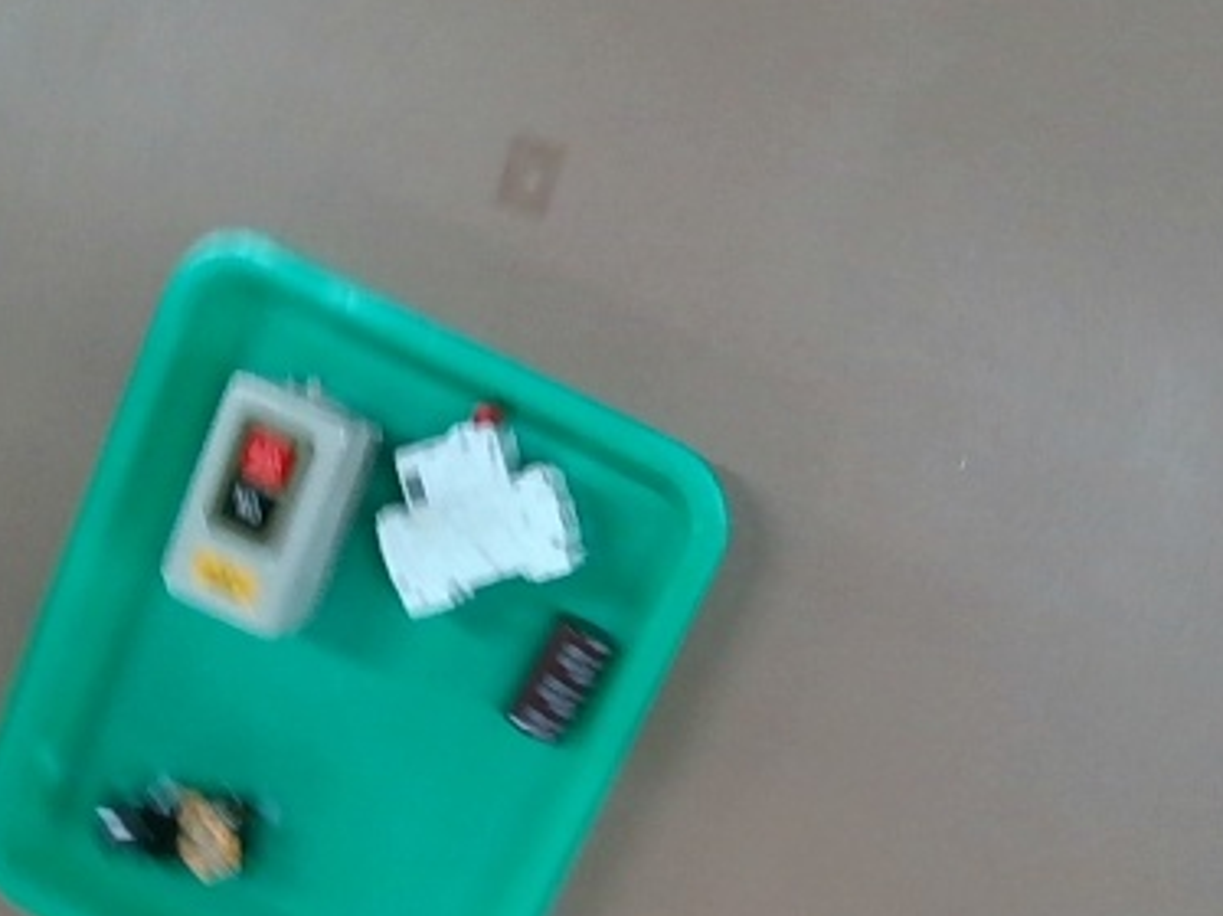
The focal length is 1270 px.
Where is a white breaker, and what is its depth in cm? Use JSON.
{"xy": [475, 518], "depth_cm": 53.0}
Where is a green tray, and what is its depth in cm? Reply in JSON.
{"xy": [103, 816], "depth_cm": 58.6}
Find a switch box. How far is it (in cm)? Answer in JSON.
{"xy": [259, 498], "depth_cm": 52.4}
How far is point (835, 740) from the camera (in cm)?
53.7
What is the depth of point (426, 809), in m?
0.581
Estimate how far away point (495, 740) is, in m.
0.569
